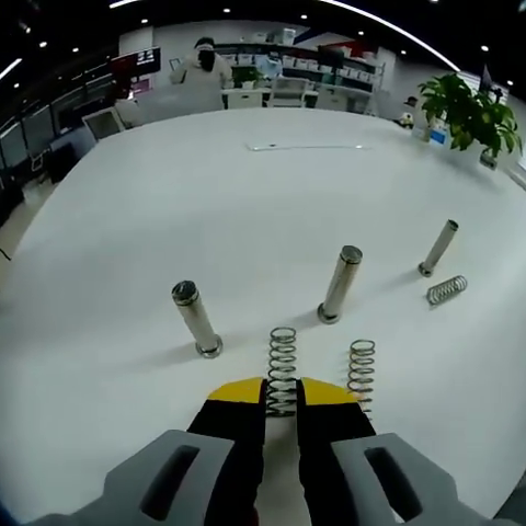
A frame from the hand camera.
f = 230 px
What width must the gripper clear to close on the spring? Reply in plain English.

My estimate is 0.6in.

